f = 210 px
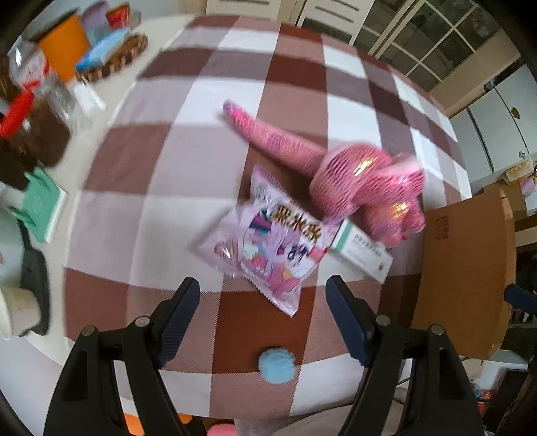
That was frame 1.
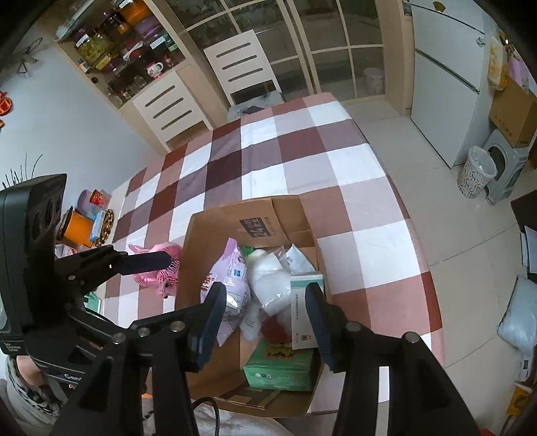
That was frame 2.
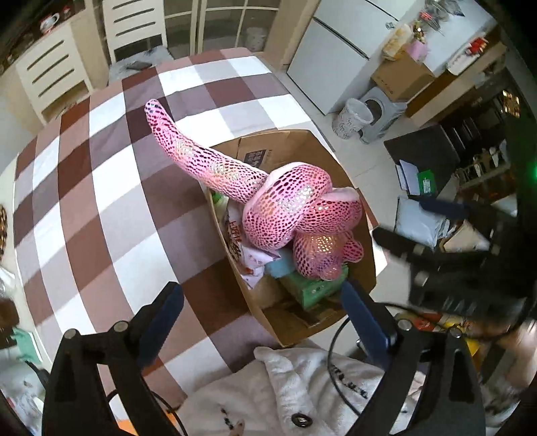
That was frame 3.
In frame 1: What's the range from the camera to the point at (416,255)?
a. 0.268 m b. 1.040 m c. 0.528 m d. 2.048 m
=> a
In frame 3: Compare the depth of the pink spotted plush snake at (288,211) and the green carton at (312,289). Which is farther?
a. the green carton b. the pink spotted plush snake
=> a
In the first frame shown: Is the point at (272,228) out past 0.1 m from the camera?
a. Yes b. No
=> a
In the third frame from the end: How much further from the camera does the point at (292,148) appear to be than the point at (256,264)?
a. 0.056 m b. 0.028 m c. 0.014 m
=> b
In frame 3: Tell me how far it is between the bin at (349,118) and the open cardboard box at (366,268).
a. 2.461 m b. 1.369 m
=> b
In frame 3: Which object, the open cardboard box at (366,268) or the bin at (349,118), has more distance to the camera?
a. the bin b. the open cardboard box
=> a
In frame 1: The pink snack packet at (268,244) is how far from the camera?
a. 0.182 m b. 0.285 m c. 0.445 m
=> a
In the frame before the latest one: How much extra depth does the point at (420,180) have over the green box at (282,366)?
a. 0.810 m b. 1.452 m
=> a
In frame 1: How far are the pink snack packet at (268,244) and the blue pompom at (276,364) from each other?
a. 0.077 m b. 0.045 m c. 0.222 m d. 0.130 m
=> d
